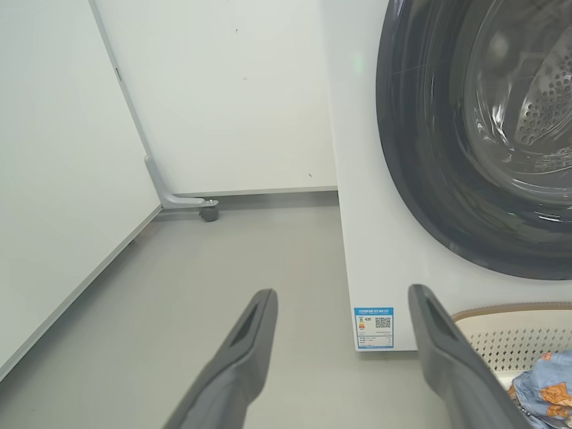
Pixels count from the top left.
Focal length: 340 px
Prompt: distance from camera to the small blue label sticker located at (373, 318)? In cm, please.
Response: 56.0 centimetres or so.

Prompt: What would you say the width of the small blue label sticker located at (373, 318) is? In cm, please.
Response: That'd be about 6.2 centimetres.

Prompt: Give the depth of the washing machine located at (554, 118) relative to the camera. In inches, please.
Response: Estimated at 16.3 inches.

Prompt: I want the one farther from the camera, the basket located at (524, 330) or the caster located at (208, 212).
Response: The caster, by depth.

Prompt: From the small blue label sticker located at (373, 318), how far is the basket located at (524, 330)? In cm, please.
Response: approx 23.4 centimetres

